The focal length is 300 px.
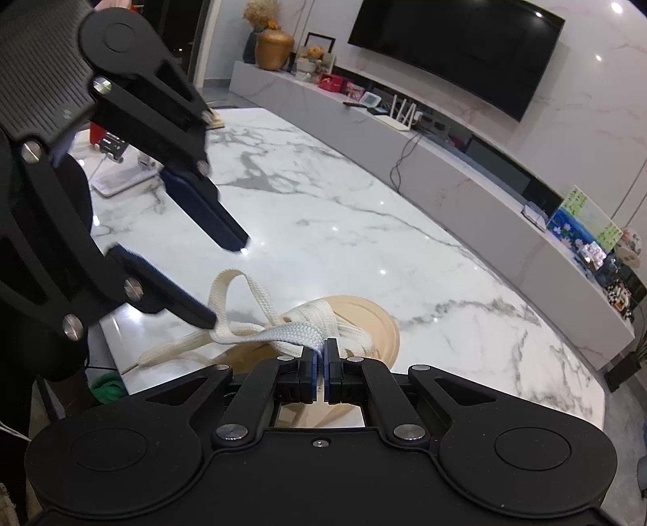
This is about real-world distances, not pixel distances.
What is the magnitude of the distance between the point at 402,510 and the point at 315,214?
0.45 m

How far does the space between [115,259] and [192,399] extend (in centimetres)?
5.5

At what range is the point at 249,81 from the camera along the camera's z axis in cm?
207.5

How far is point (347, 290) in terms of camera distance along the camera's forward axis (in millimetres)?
369

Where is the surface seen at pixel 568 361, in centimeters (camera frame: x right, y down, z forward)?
(45.5, 16.3, 40.0)

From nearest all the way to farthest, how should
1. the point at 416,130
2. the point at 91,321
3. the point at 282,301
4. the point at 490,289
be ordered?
the point at 91,321, the point at 282,301, the point at 490,289, the point at 416,130

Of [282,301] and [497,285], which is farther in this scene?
[497,285]

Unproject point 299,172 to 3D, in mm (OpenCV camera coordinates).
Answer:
(-40, -190, 556)

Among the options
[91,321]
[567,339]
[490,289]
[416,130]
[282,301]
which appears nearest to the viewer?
[91,321]

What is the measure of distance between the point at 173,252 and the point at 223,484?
33.3cm

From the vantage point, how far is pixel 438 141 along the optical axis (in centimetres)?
154.6

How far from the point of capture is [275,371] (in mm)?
96

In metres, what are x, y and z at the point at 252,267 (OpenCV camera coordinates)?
(-0.079, -0.006, 0.349)

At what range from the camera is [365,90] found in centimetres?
175.8

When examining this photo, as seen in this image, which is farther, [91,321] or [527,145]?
[527,145]

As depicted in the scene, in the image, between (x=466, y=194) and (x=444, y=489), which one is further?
(x=466, y=194)

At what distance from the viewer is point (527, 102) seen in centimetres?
104.3

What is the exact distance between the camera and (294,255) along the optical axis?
38.6 cm

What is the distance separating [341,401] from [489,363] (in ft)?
1.09

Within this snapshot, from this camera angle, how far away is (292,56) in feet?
6.48

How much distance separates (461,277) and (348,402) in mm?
430

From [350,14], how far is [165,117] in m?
2.24

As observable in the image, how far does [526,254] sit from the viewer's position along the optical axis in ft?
3.98
